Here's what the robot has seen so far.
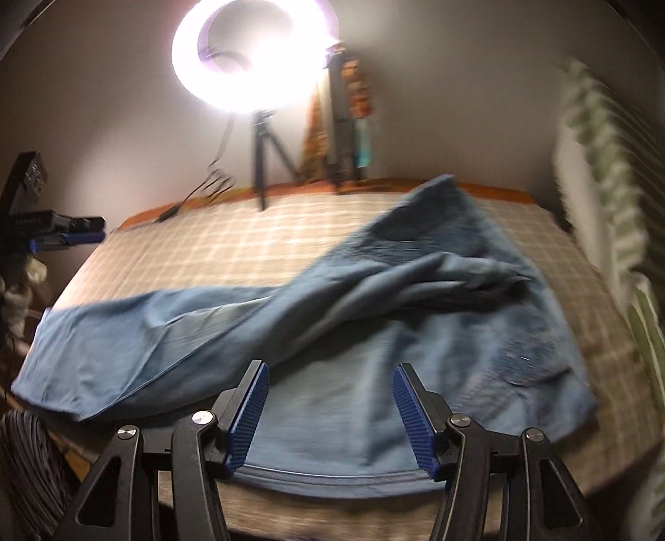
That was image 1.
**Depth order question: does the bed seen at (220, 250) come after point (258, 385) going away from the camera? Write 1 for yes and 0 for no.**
1

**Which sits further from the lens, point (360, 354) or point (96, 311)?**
point (96, 311)

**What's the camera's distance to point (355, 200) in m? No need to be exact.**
0.51

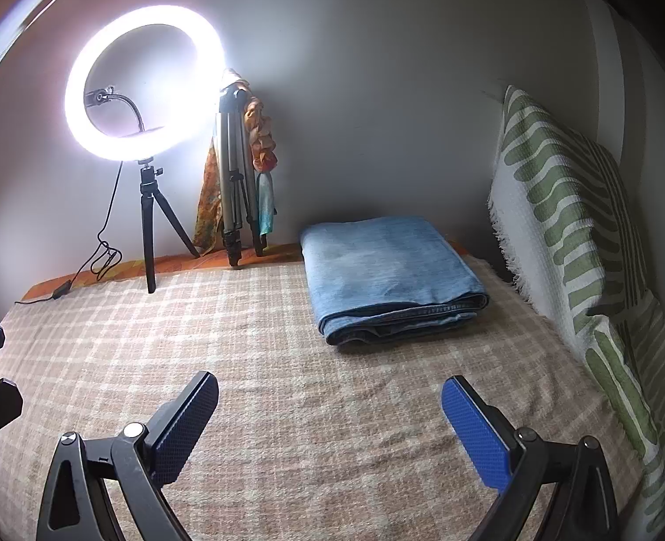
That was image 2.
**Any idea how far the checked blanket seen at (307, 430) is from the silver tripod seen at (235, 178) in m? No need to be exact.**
0.37

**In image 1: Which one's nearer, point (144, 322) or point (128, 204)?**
point (144, 322)

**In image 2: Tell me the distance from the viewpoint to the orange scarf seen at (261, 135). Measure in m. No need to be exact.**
0.37

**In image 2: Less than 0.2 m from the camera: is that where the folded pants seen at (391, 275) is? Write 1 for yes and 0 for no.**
0

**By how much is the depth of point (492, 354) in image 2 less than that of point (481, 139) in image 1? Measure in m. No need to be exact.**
0.18

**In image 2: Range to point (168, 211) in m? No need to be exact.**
0.40

